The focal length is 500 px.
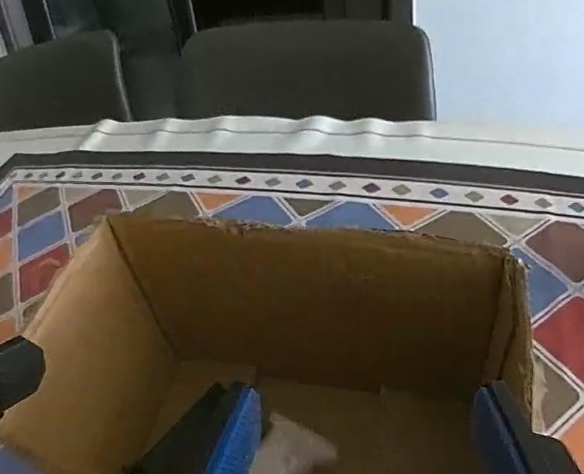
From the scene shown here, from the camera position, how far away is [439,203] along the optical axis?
48.8 cm

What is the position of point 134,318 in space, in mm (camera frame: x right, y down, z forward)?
(-106, 53, 320)

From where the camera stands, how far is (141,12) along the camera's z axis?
1602 millimetres

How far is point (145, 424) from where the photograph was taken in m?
0.329

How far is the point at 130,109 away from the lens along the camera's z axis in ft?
2.882

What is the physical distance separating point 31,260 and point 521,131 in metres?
0.612

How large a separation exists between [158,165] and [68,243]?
0.521 ft

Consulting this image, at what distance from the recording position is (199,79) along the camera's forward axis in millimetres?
711

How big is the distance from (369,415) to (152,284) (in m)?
0.167

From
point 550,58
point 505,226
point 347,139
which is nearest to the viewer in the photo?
point 505,226

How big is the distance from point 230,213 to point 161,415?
0.794ft

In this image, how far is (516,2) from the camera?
1.105 meters

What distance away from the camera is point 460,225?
1.509 feet

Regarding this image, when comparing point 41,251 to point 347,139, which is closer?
point 41,251

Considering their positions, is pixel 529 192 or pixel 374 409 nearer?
pixel 374 409

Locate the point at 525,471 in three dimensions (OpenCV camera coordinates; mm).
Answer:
(44, 45, 81)

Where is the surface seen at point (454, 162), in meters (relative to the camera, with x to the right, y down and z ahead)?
(0.181, -0.085, 0.539)

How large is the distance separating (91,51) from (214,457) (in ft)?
3.017

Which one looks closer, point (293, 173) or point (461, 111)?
point (293, 173)

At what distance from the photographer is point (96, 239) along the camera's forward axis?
27.8 centimetres

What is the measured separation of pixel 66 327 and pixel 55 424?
5.4cm

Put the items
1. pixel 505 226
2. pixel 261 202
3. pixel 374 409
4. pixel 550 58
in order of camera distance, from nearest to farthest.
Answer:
pixel 374 409 → pixel 505 226 → pixel 261 202 → pixel 550 58

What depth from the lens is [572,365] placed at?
0.322 metres
